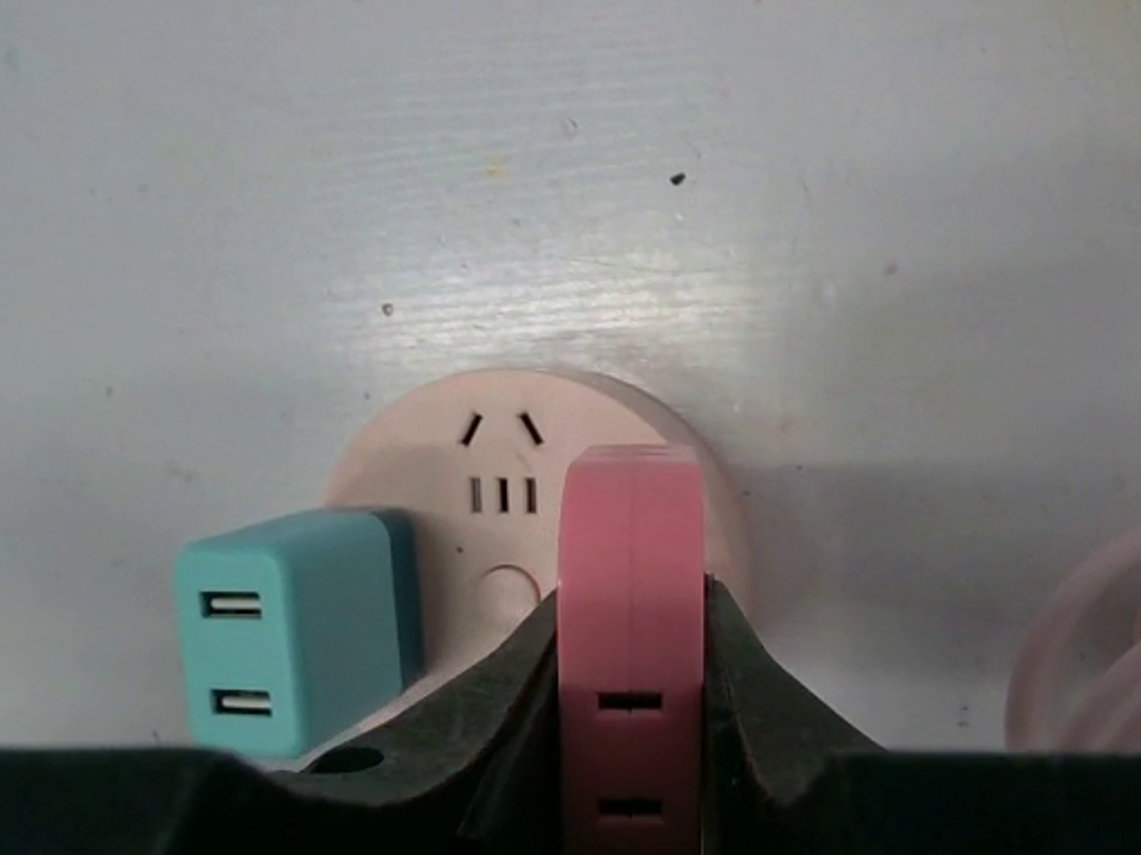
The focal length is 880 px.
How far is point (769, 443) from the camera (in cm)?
20.4
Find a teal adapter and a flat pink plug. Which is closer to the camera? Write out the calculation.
Teal adapter: at (289, 628), depth ≈ 15.3 cm
Flat pink plug: at (633, 702), depth ≈ 10.0 cm
Comparison: 10.0 < 15.3
Closer to the camera: flat pink plug
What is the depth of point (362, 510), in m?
0.188
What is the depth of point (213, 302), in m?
0.230
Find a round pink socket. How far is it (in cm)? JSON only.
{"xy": [512, 467], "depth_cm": 18.8}
